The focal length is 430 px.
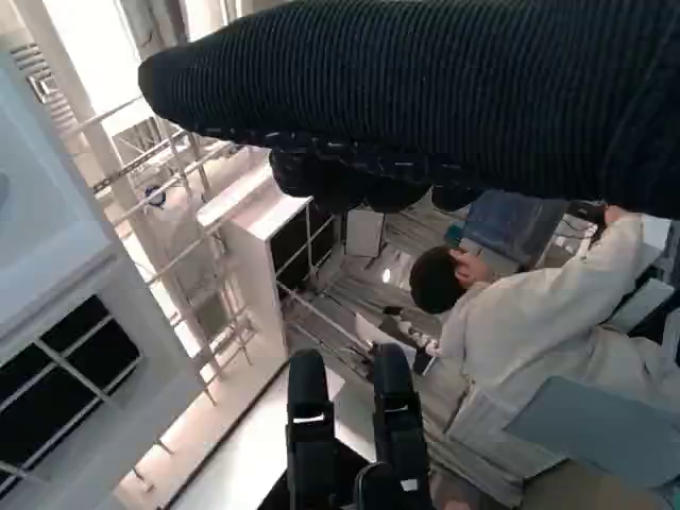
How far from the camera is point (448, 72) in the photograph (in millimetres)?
57

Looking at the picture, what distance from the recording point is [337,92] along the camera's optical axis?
65 millimetres

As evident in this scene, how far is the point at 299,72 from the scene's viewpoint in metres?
0.067

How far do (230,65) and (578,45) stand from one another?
2.07 inches

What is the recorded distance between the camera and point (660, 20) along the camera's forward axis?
0.152 ft

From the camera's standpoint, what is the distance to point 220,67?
0.242ft

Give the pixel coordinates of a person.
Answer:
(531, 320)

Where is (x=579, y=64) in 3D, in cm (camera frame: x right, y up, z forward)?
(2.9, 2.3, 5.1)

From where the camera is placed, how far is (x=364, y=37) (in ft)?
0.200

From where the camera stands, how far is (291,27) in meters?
0.067

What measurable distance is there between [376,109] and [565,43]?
0.083ft

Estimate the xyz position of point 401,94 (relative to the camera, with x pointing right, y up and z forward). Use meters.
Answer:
(0.009, 0.023, 0.061)

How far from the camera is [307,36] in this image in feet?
0.214

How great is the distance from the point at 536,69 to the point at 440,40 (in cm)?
1.3
